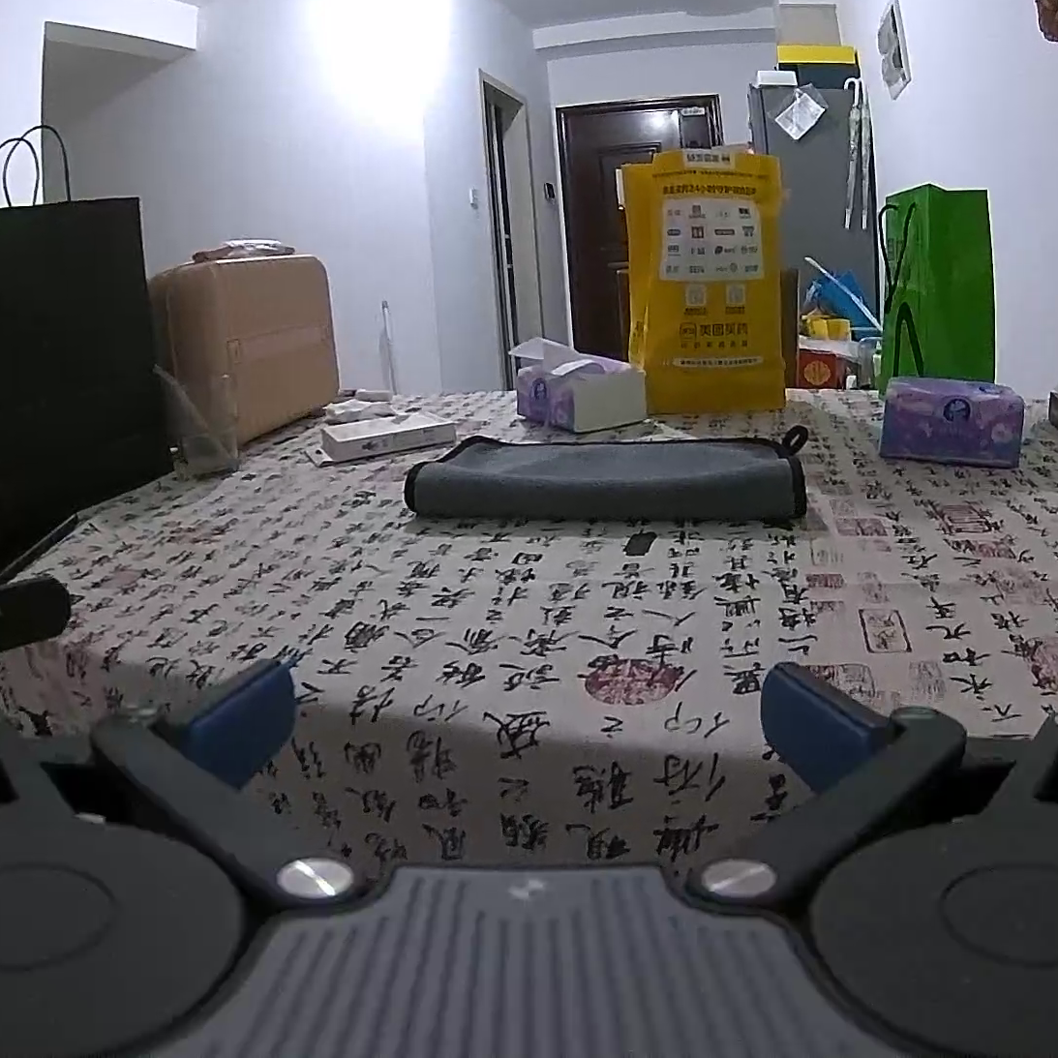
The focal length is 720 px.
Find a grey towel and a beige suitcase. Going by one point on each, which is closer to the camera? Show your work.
Grey towel: at (709, 478), depth ≈ 48.1 cm
Beige suitcase: at (251, 321), depth ≈ 80.9 cm
Depths: 48.1 < 80.9
Closer: grey towel
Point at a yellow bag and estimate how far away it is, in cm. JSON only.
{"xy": [698, 208], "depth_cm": 71.8}
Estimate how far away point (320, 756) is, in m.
0.303
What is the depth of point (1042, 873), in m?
0.047
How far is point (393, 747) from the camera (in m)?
0.291
